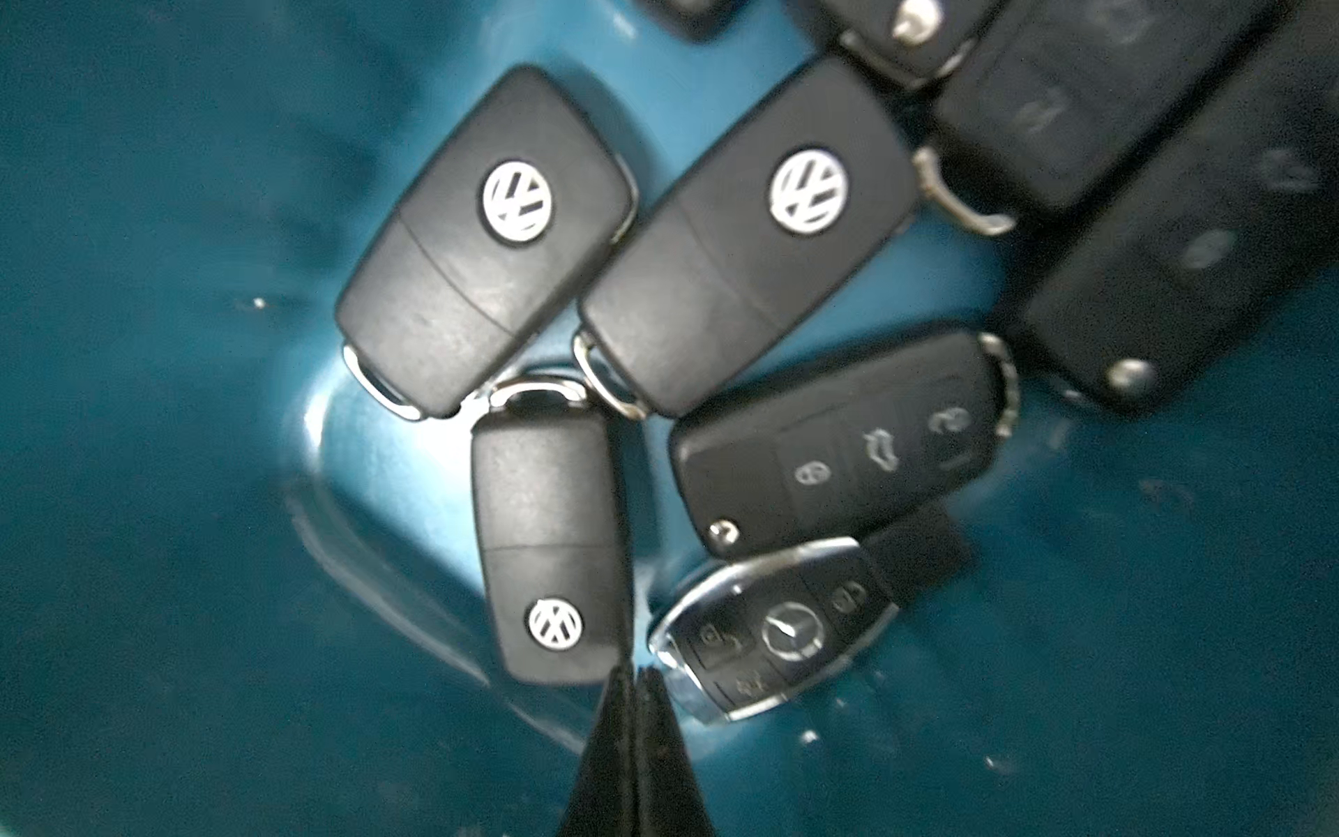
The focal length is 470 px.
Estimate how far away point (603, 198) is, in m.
0.082
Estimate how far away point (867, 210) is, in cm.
7.6
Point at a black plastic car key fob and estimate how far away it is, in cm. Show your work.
Pixel: (797, 196)
Edges: (680, 181), (805, 315)
Size in the image = √((805 - 680)² + (315 - 181)²) = 183 px
True size ≈ 3.0 cm
Distance = focal length × true size / size in the image = 470 × 3.0 / 183 = 7.7 cm
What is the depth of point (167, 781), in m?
0.077
